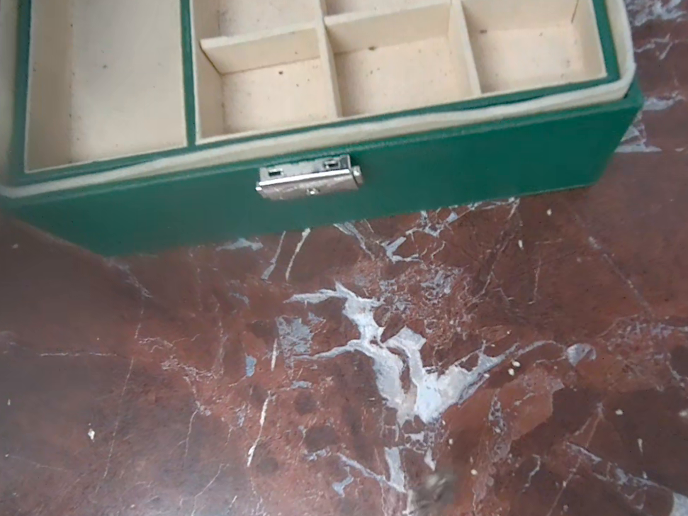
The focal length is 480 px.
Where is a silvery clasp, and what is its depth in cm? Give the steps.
Position in the image: (307, 176)
Endpoints: (256, 187), (360, 171)
Span in the image = sqrt((360 - 256)^2 + (187 - 171)^2) = 105 px
Actual span: about 3.7 cm
Depth = focal length * actual span / span in the image = 480 * 3.7 / 105 = 16.9 cm
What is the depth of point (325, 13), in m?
0.181
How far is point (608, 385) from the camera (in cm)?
20.0
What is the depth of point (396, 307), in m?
0.213
